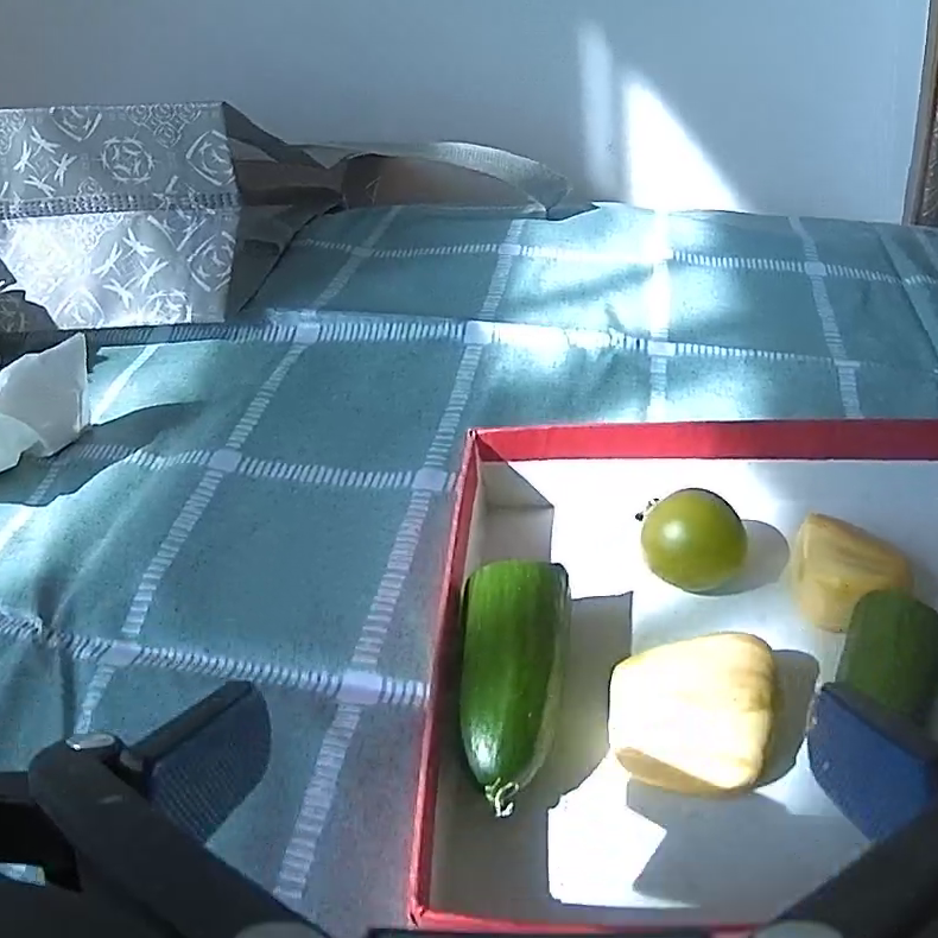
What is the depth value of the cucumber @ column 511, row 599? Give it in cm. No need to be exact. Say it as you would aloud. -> Twenty-six centimetres
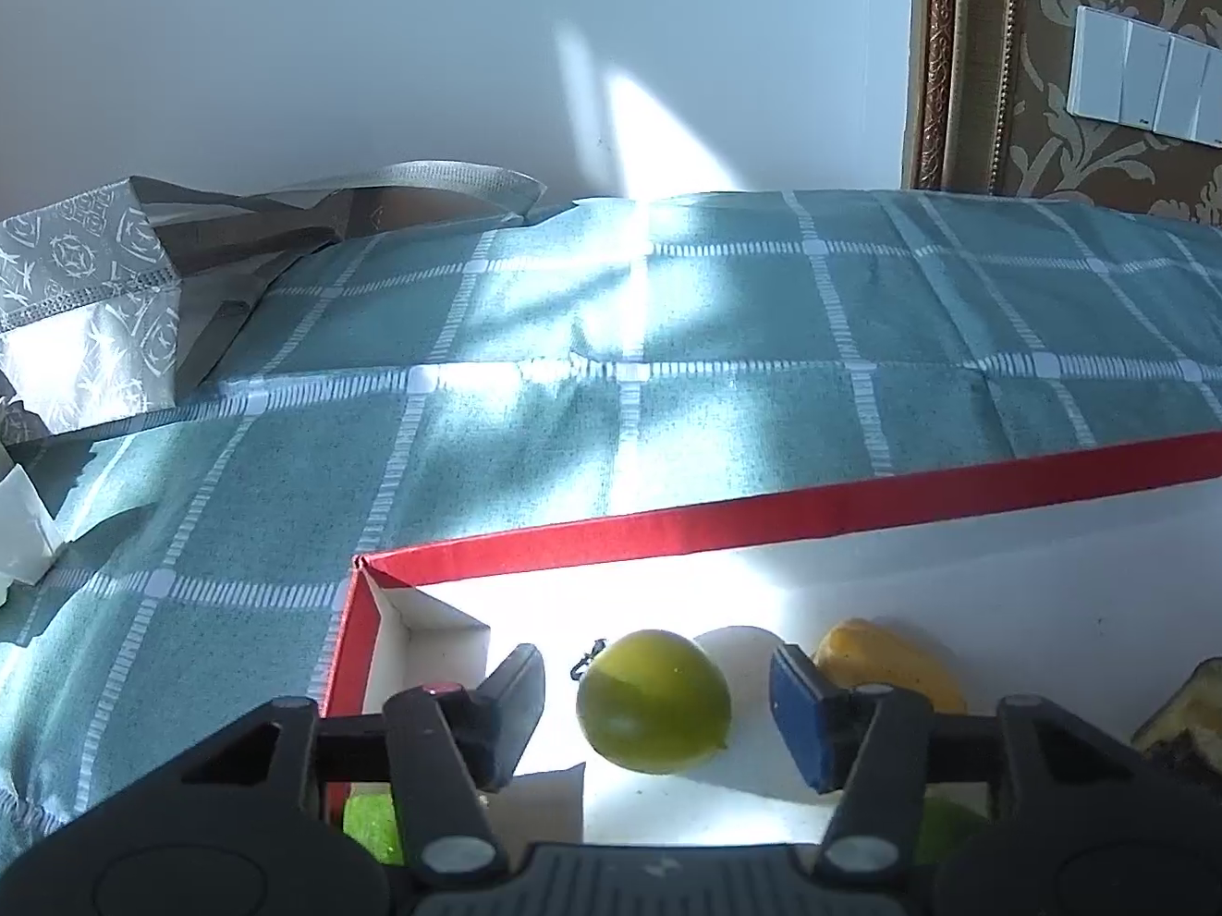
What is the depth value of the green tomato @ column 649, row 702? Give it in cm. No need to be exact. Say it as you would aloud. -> Fifteen centimetres
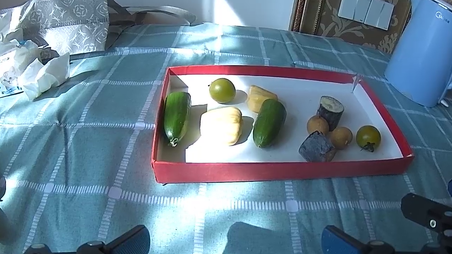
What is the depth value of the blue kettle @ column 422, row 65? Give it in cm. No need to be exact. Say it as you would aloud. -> Forty-one centimetres
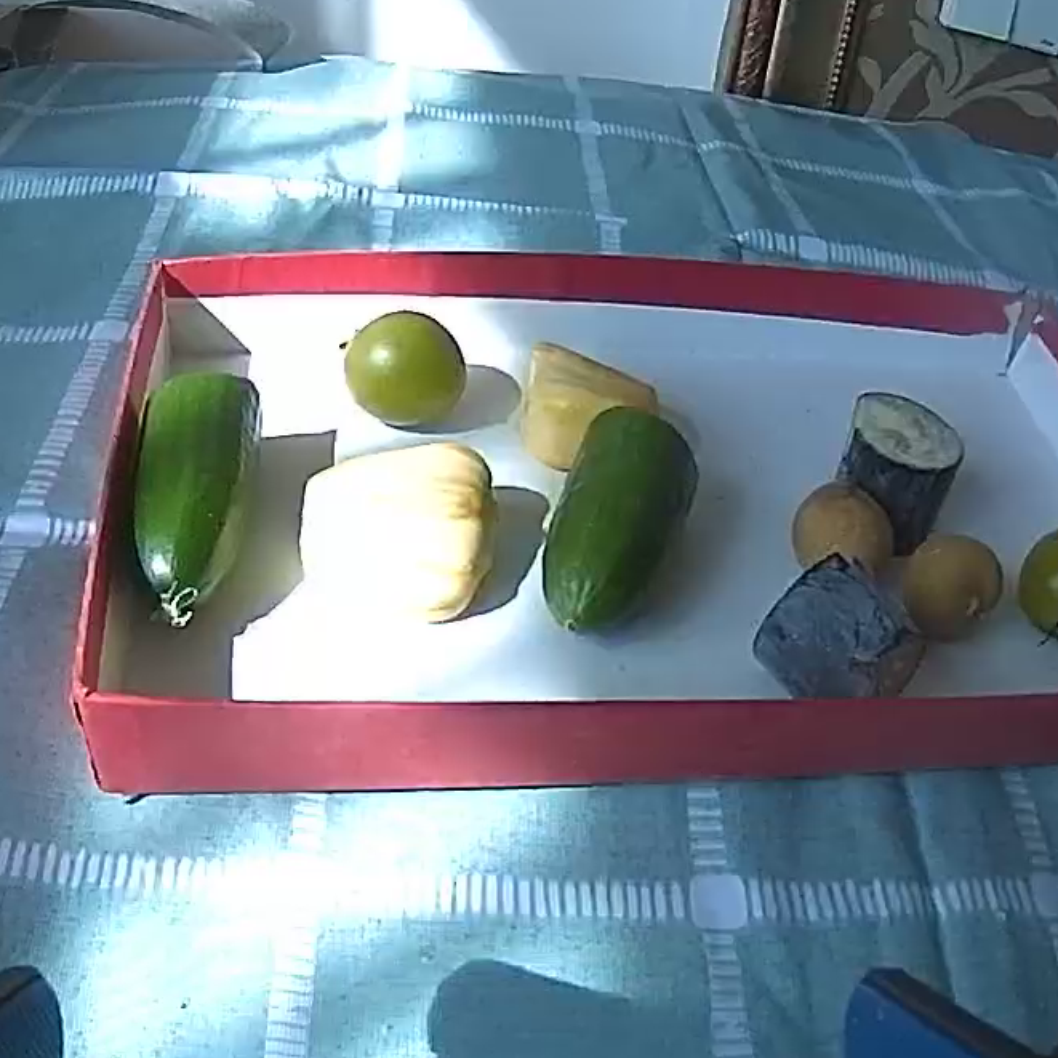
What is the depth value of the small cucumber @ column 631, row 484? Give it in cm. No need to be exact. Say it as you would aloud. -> Twenty-nine centimetres
